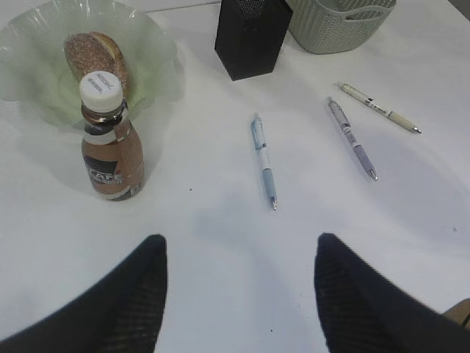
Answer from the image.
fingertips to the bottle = 24.5 cm
